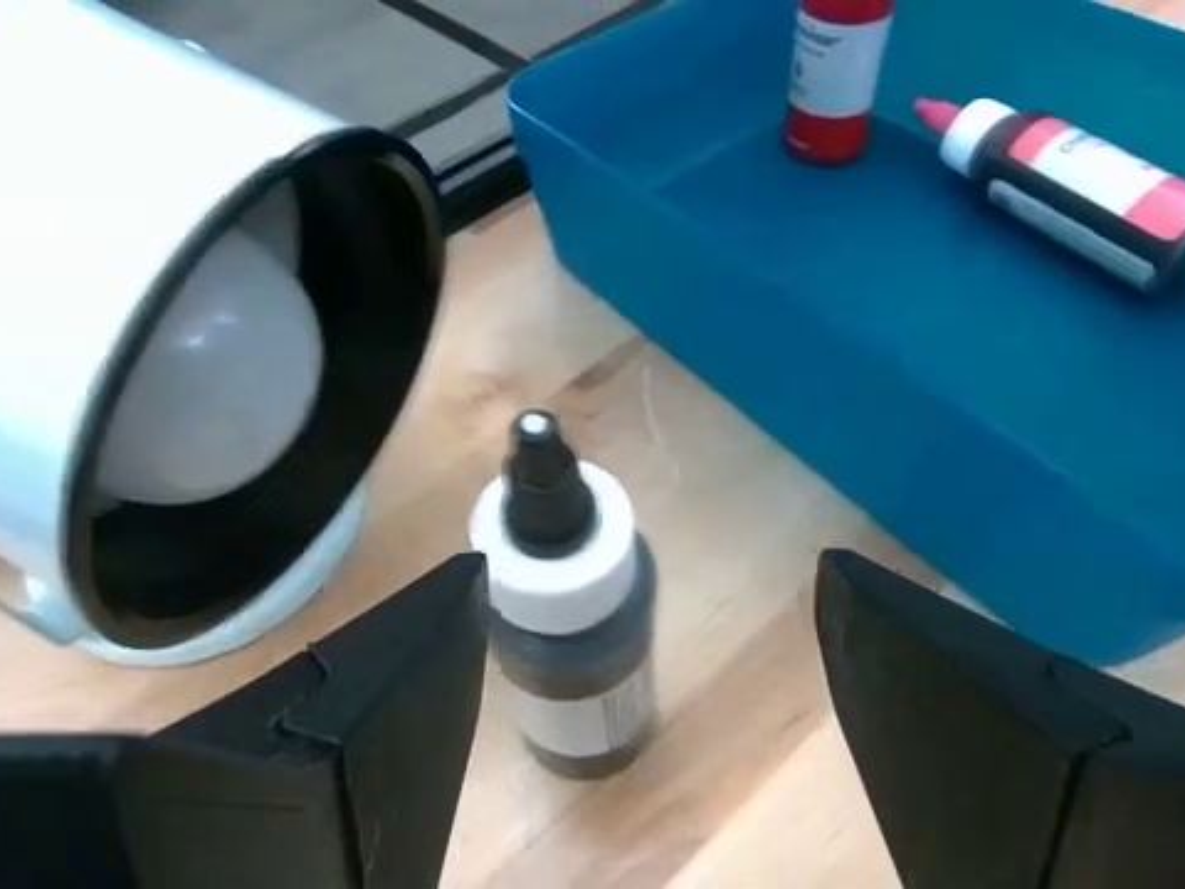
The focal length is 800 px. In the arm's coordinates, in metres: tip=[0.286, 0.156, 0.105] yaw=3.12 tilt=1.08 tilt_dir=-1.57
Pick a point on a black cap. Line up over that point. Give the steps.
Black cap: at (549, 505)
Where the gripper would land: (648, 837)
Error right in the image ≈ -0.015 m
Error up in the image ≈ 0.012 m
Image right, in the arm's axes = (cos(yaw), sin(yaw)) = (cos(3.12), sin(3.12)) = (-1.000, 0.022)
Image up, in the arm's axes = (-sin(yaw), cos(yaw)) = (-0.022, -1.000)
Move = error right × image right + error up × image up = -0.015 × (-1.000, 0.022) + 0.012 × (-0.022, -1.000) = (0.015, -0.012) m
Goal = tip + move = (0.286, 0.156) + (0.015, -0.012) = (0.301, 0.144) m
Length of the move = √(0.015² + (-0.012)²) = 0.019 m
Lined up before moving (within 0.02 m)? 0.019 < 0.02, so yes
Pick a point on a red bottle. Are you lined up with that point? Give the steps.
Red bottle: at (840, 35)
Where the gripper would land: (648, 837)
Error right in the image ≈ 0.084 m
Error up in the image ≈ 0.254 m
Image right, in the arm's axes = (cos(yaw), sin(yaw)) = (cos(3.12), sin(3.12)) = (-1.000, 0.022)
Image up, in the arm's axes = (-sin(yaw), cos(yaw)) = (-0.022, -1.000)
Move = error right × image right + error up × image up = 0.084 × (-1.000, 0.022) + 0.254 × (-0.022, -1.000) = (-0.090, -0.252) m
Goal = tip + move = (0.286, 0.156) + (-0.090, -0.252) = (0.196, -0.096) m
Length of the move = √((-0.090)² + (-0.252)²) = 0.268 m
Lined up (within 0.02 m)? 0.268 ≥ 0.02, so no
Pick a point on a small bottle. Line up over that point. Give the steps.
Small bottle: at (1104, 201)
Where the gripper would land: (648, 837)
Error right in the image ≈ 0.163 m
Error up in the image ≈ 0.186 m
Image right, in the arm's axes = (cos(yaw), sin(yaw)) = (cos(3.12), sin(3.12)) = (-1.000, 0.022)
Image up, in the arm's axes = (-sin(yaw), cos(yaw)) = (-0.022, -1.000)
Move = error right × image right + error up × image up = 0.163 × (-1.000, 0.022) + 0.186 × (-0.022, -1.000) = (-0.167, -0.182) m
Goal = tip + move = (0.286, 0.156) + (-0.167, -0.182) = (0.119, -0.026) m
Length of the move = √((-0.167)² + (-0.182)²) = 0.247 m
Lined up before moving (within 0.02 m)? 0.247 ≥ 0.02, so no
